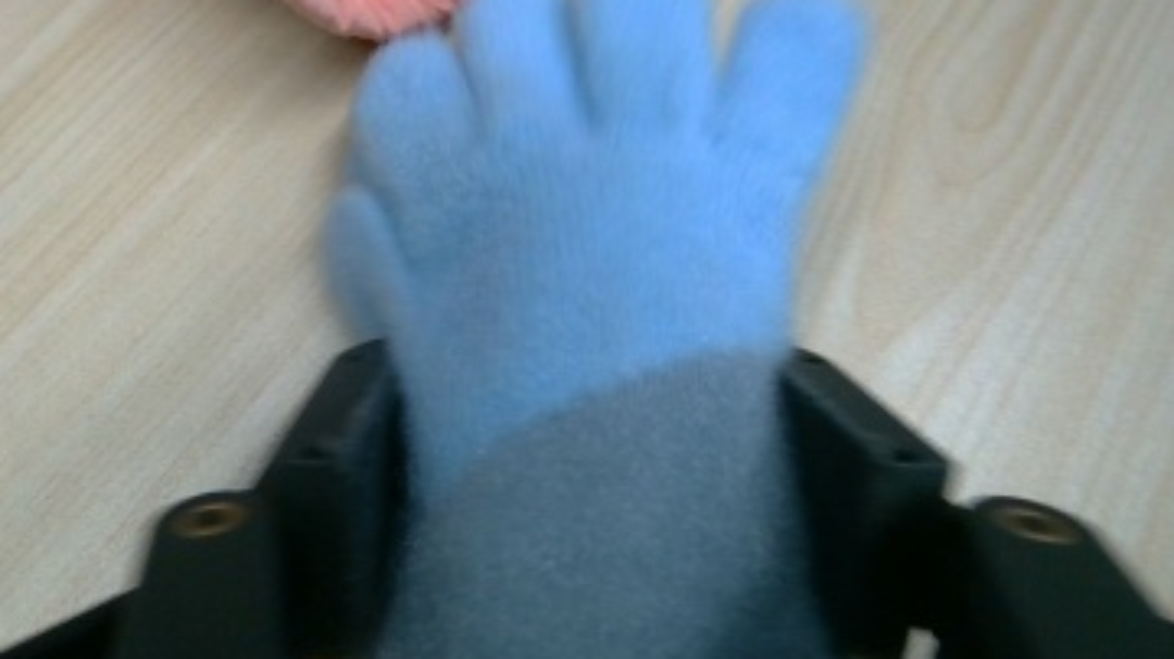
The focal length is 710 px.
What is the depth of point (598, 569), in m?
0.073
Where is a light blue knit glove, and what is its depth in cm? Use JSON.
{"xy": [585, 168], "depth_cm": 9.6}
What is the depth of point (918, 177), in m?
0.132
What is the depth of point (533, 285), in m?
0.089
